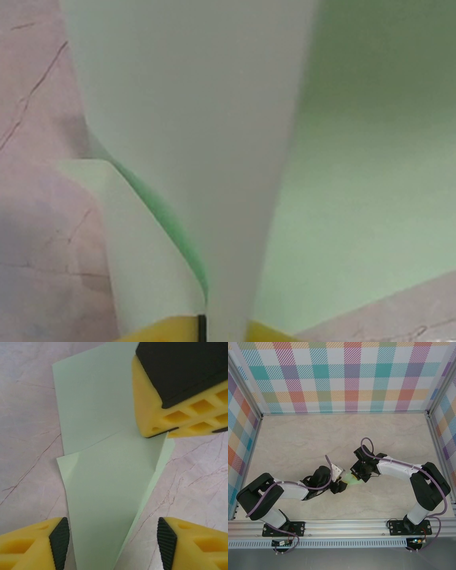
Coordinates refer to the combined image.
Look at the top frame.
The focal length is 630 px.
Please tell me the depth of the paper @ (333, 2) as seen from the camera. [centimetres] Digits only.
9.5
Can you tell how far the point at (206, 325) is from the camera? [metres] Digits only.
0.087
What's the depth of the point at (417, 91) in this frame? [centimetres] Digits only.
9.8
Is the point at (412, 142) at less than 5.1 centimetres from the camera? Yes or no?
no
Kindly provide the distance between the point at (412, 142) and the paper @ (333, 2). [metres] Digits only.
0.027
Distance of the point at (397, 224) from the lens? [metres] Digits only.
0.118
